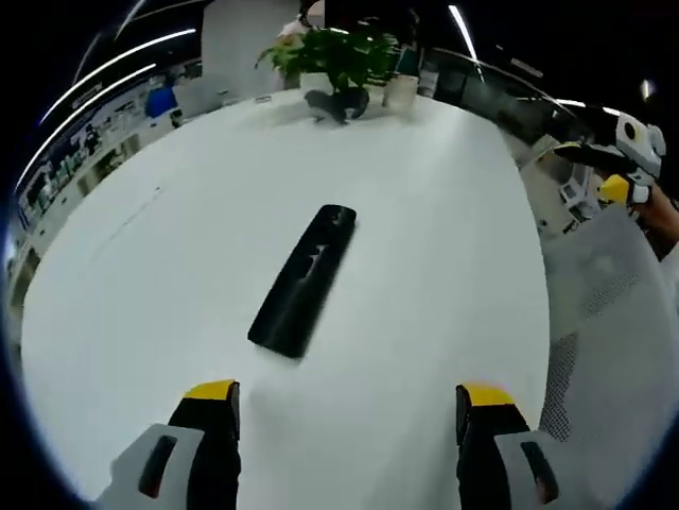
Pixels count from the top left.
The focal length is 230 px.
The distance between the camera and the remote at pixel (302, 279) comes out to 18 cm.
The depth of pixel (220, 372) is 14 cm.
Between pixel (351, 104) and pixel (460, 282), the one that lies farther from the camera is pixel (351, 104).
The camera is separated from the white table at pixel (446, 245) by 23 cm.
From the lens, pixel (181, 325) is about 15 cm away.
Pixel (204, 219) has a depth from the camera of 23 cm.
